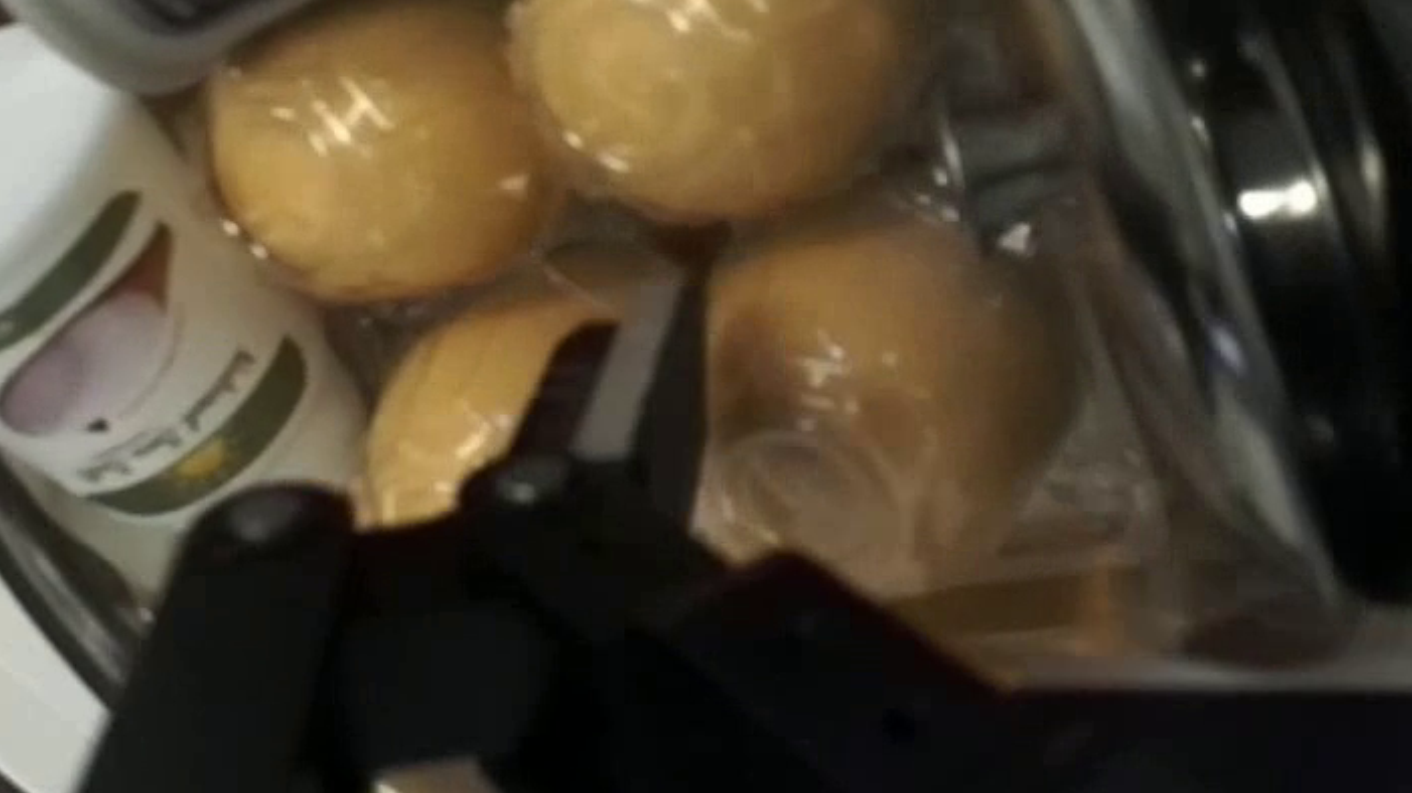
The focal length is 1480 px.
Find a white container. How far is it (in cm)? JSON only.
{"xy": [11, 256], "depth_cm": 16.1}
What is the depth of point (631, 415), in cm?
12.7
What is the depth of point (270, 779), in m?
0.09
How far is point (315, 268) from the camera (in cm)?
18.0
